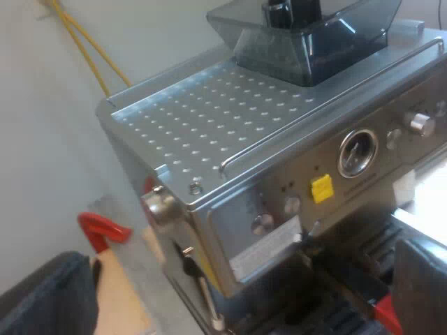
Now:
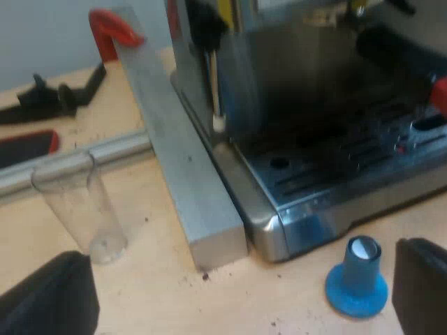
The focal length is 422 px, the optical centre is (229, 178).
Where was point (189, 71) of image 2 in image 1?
[182, 277]
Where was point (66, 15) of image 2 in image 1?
[59, 223]
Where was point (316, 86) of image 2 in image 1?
[288, 264]
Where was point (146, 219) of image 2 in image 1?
out of view
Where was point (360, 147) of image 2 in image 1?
[337, 314]
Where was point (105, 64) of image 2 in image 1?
[99, 256]
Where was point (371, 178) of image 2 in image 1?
out of view
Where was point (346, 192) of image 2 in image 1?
out of view
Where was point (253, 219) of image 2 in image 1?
out of view
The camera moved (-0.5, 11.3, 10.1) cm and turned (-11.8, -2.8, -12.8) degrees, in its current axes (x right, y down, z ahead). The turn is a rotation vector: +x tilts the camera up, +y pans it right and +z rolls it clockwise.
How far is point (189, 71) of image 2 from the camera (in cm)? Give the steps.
In image 1: (182, 277)
Lens distortion: small
Without the rotation = (182, 277) rotated by (11.8, 2.8, 12.8) degrees = (193, 179)
Shift in y = 179 − 71 = 108 px
Pixels from centre = 179 − 178 = 1 px
Depth = (focal length × move down − pixels from centre × move ahead) / shift = (422 × 11.3 − 1 × 10.1) / 108 = (4768.6 − 10.1) / 108 = 4758.5 / 108 = 44.1 cm
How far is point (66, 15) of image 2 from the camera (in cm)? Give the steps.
In image 1: (59, 223)
Lens distortion: small
Without the rotation = (59, 223) rotated by (11.8, 2.8, 12.8) degrees = (85, 100)
Shift in y = 100 − 15 = 85 px
Pixels from centre = 100 − 178 = -78 px
Depth = (focal length × move down − pixels from centre × move ahead) / shift = (422 × 11.3 − (-78) × 10.1) / 85 = (4768.6 − (-787.8)) / 85 = 5556.4 / 85 = 65.4 cm
